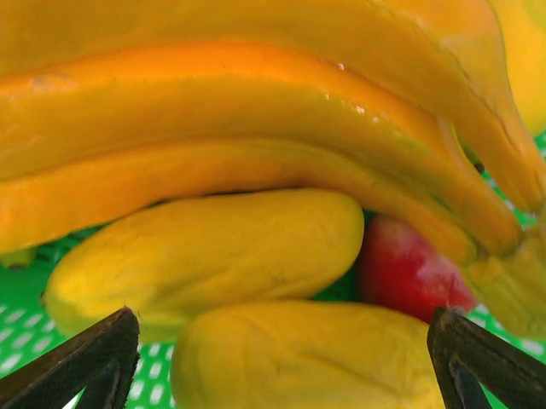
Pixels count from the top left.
**Question:** After spinning the image half a turn, is the green basket at pixel [29, 334] on the right-hand side?
**Answer:** yes

**Question:** If I widen the canvas only on the side opposite where the red fruit at pixel [406, 277] lies relative to the gripper, do I extend the right or left edge?
**Answer:** left

**Question:** Someone sees this photo reflected in a mirror. Which half, right or left, should they look at to find the red fruit at pixel [406, 277]?
**Answer:** left

